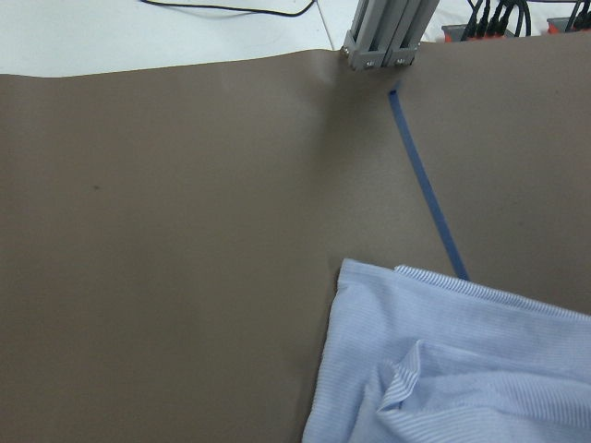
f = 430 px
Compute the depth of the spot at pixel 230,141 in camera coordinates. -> 0.377 meters
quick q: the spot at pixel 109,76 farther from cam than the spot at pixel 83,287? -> yes
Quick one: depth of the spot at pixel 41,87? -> 0.373 meters
